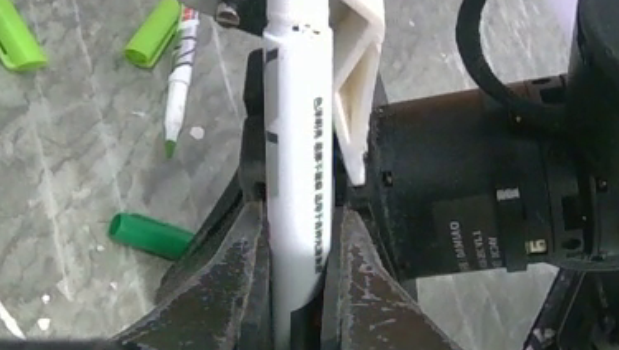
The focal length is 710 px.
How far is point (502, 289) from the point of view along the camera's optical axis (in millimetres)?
461

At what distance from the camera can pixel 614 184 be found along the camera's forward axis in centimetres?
18.1

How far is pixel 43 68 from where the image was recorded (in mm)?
288

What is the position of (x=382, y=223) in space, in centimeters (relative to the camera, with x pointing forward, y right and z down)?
(19.5, 2.0, 1.3)

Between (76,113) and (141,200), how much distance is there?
0.04m

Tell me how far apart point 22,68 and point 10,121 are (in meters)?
0.02

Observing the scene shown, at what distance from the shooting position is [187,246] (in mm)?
287

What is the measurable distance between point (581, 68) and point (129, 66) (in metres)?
0.22

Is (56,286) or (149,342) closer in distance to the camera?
(149,342)

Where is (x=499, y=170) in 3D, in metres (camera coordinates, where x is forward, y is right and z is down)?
(0.198, 0.054, -0.001)

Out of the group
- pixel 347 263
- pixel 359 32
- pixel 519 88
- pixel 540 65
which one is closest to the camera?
pixel 347 263

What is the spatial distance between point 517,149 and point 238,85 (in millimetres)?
190

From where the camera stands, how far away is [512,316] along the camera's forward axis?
1.506ft

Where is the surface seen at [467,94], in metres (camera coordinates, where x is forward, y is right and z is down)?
(0.216, 0.049, -0.025)

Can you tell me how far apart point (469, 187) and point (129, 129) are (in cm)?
16.3

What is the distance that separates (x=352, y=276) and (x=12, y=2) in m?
0.24

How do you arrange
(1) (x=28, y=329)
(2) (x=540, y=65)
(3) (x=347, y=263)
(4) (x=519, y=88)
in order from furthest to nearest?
(2) (x=540, y=65) → (1) (x=28, y=329) → (4) (x=519, y=88) → (3) (x=347, y=263)

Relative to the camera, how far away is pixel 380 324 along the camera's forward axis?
0.279ft

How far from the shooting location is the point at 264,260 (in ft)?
0.36

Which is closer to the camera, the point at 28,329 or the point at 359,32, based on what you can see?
the point at 359,32

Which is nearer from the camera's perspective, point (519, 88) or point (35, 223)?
point (519, 88)

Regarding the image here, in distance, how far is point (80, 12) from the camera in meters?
0.31

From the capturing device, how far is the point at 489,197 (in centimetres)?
19.9
